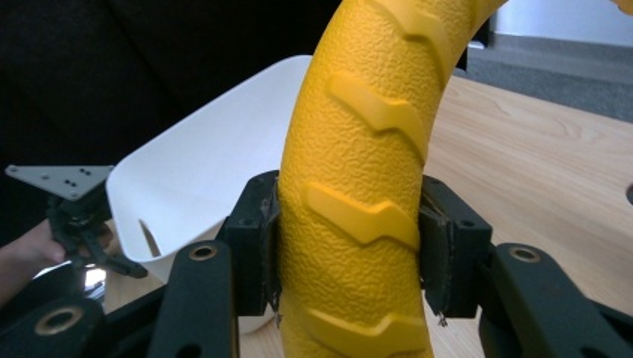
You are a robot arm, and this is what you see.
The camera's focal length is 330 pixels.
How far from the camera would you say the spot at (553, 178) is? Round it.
Depth: 32 cm.

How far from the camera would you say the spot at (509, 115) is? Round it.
Depth: 41 cm.

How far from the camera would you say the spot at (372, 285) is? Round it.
Depth: 8 cm.

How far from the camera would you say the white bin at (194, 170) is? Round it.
Depth: 38 cm.

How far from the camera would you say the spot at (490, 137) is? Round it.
Depth: 39 cm.

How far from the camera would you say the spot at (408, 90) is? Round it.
Depth: 8 cm.

